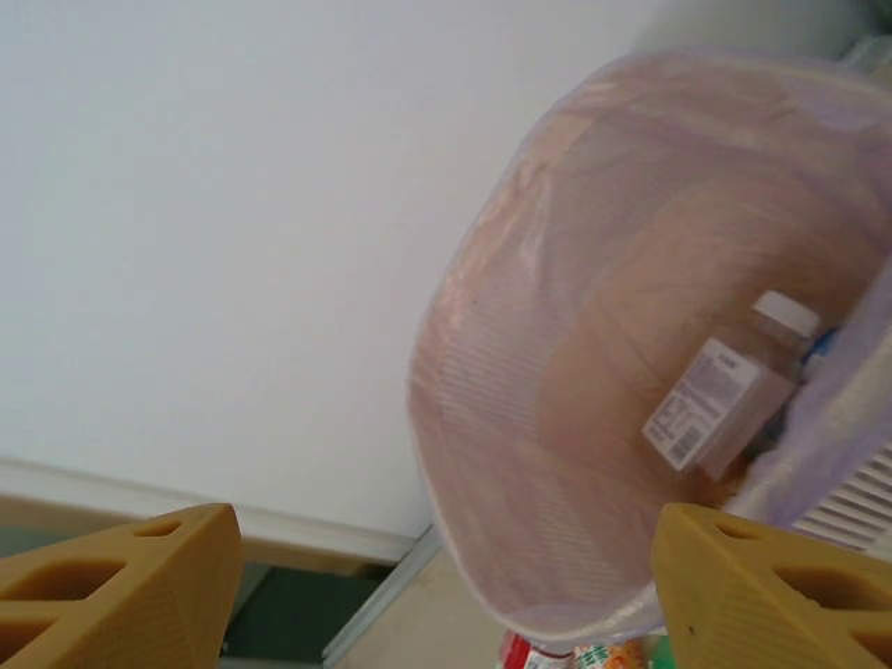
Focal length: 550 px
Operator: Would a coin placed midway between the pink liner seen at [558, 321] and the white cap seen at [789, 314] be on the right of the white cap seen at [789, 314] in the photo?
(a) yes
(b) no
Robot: (b)
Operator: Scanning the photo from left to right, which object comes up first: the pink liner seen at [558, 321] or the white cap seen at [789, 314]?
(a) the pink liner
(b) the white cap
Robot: (a)
